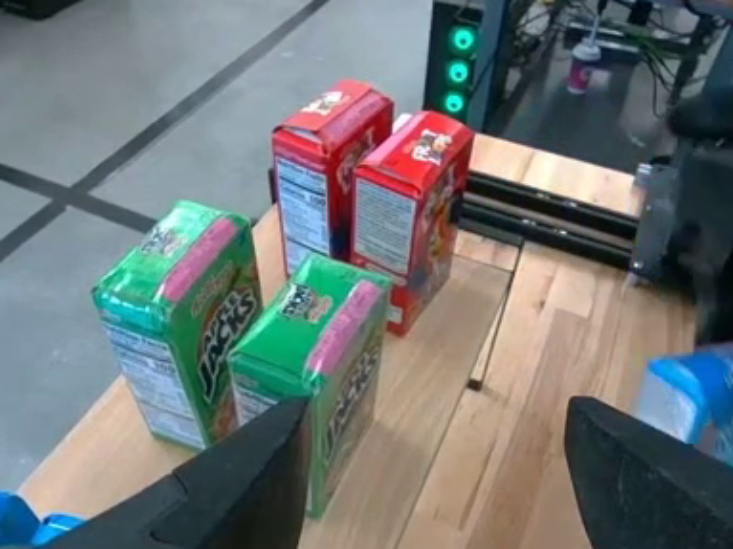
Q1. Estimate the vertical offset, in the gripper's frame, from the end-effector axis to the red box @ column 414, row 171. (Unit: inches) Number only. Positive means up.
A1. 0.6

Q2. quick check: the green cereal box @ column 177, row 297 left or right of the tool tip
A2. left

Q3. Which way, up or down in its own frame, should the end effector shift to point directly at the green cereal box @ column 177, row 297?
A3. down

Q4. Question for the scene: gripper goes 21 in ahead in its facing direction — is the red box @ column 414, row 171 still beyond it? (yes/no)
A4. no

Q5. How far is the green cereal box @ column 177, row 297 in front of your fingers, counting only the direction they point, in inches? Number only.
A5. 6.2

